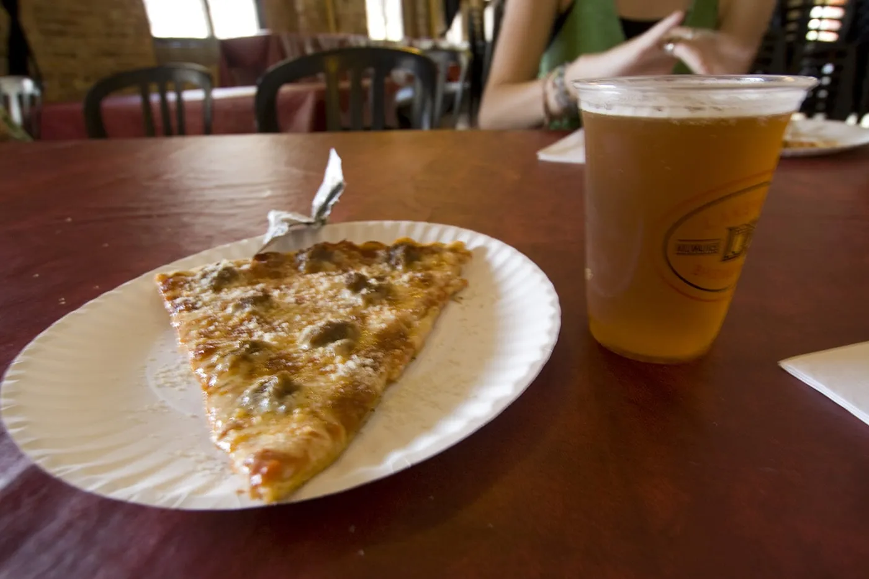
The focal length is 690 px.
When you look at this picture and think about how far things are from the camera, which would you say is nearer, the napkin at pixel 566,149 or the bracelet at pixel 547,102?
the napkin
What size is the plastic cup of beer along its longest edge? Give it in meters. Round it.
around 0.12m
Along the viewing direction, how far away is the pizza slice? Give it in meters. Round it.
around 0.31m
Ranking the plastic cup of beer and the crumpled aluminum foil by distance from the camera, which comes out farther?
the crumpled aluminum foil
